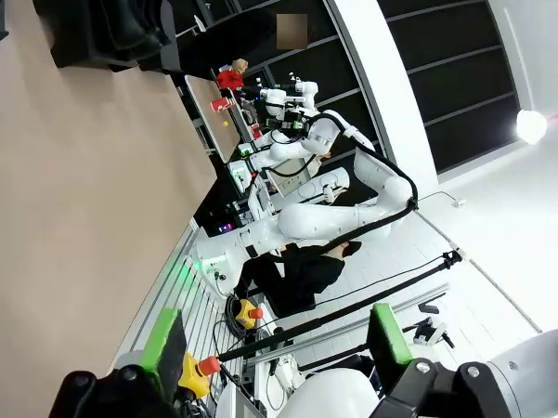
the surface at (242, 368) depth value	1.00 metres
the surface at (481, 222) depth value	3.45 metres
the black stand at (94, 29) depth value	0.43 metres
the surface at (524, 149) depth value	4.15 metres
the surface at (498, 346) depth value	2.04 metres
the surface at (426, 148) depth value	4.55 metres
